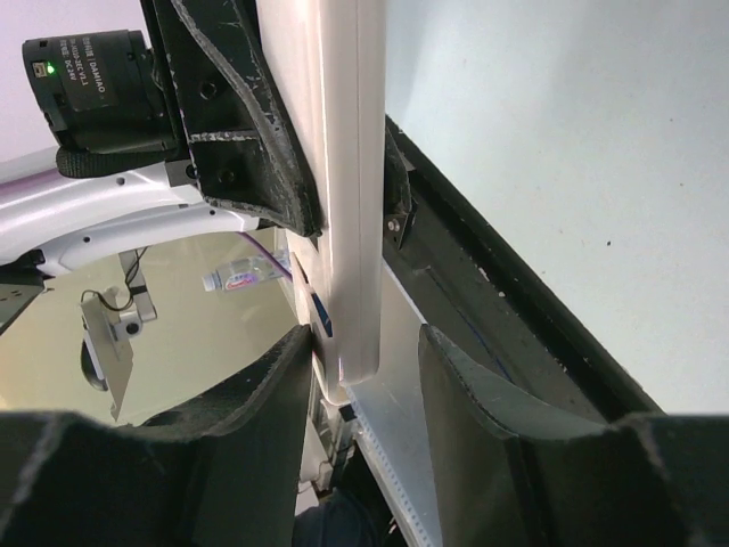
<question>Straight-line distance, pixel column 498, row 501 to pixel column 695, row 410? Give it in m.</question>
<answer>approx. 0.265 m</answer>
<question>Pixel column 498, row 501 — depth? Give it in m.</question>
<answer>approx. 0.062 m</answer>
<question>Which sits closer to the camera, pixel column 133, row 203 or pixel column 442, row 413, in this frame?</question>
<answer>pixel column 442, row 413</answer>
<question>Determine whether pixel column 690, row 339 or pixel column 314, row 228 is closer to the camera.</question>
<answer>pixel column 314, row 228</answer>
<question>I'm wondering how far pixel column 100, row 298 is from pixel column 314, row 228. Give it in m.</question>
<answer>approx. 0.926 m</answer>
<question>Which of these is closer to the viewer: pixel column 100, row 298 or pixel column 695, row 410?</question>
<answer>pixel column 695, row 410</answer>
